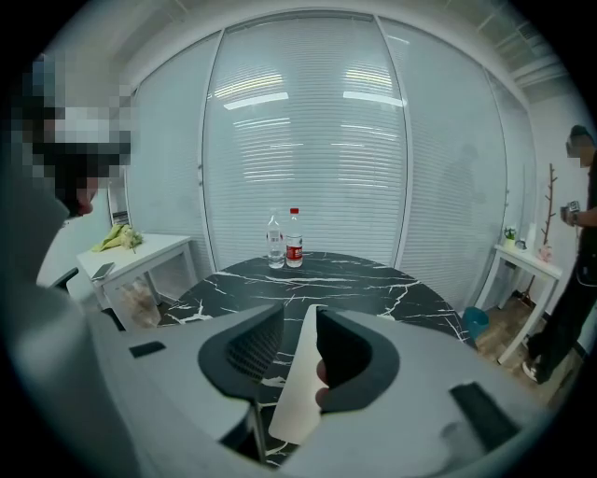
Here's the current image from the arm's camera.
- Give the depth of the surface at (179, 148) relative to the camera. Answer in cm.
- 62.3 cm
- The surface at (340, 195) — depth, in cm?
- 63.1 cm
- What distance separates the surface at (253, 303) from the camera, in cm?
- 33.5 cm
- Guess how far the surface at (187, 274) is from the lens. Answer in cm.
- 75.9 cm
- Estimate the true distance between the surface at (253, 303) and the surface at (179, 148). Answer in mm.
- 990 mm
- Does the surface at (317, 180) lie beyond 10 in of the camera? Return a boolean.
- true
